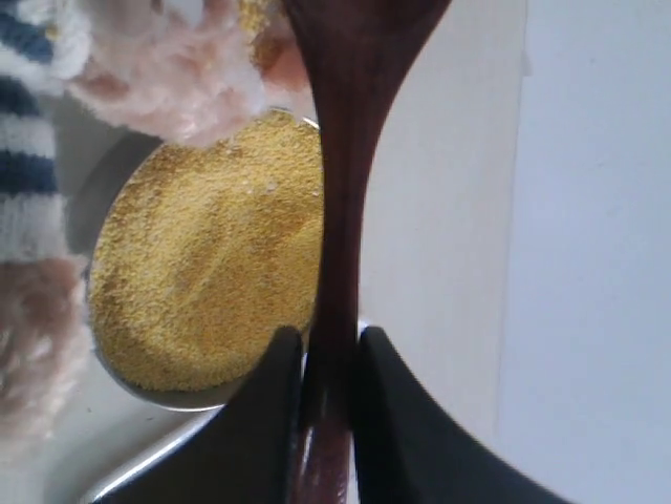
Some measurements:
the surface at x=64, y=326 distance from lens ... 10.2 centimetres.
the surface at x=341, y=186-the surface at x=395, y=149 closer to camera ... The surface at x=341, y=186.
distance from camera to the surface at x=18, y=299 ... 9.6 centimetres.
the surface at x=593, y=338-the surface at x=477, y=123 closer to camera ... The surface at x=477, y=123.
